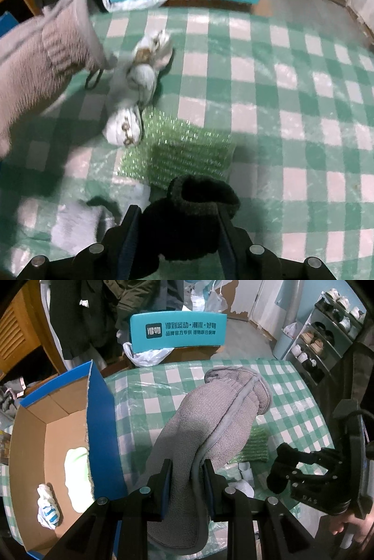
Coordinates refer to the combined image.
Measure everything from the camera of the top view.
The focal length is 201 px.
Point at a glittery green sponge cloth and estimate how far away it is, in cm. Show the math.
Location: (181, 149)
Endpoints: (139, 142), (227, 172)
Span in pixels = sqrt((227 - 139)^2 + (172 - 142)^2) = 93 px
Actual span ≈ 9.4 cm
Depth = focal length * actual span / span in pixels = 201 * 9.4 / 93 = 20.3 cm
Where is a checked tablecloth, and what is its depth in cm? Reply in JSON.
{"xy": [299, 113], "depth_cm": 21.1}
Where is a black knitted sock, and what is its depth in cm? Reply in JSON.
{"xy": [192, 211], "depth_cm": 9.6}
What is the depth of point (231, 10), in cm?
37.0
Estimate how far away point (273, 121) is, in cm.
21.3
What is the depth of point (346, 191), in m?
0.179
